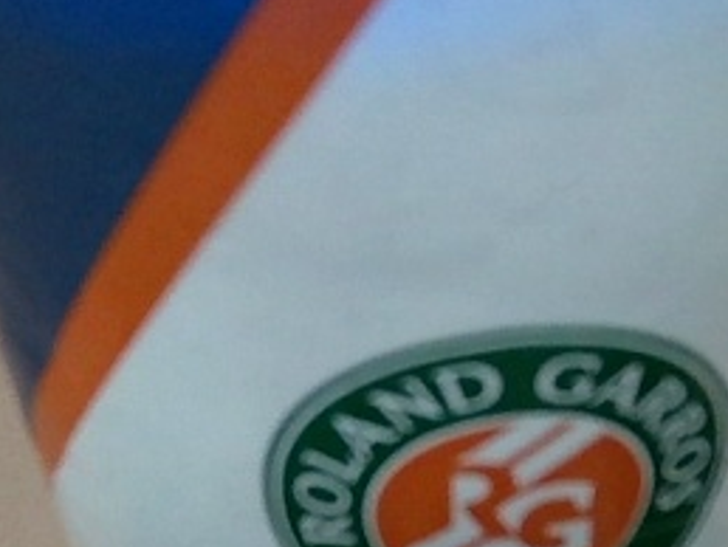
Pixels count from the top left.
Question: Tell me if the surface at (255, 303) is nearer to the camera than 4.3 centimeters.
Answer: no

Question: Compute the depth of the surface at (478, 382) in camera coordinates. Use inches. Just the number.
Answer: 2.5

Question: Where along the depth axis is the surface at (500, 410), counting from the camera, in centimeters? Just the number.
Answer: 6.6

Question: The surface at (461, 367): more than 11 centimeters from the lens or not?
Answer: no

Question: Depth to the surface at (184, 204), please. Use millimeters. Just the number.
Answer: 59

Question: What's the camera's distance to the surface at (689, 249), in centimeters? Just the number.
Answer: 6.2

